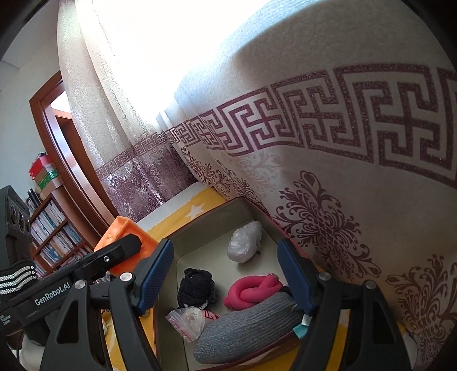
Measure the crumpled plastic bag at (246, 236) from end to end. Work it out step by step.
Actual size ≈ 6.4 cm
Edge pixels: (240, 263), (250, 221)
Size in the image = √((250 - 240)² + (263 - 221)²) = 43 px
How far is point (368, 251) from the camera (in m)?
0.096
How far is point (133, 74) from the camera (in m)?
0.466
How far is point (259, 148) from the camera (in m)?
0.147
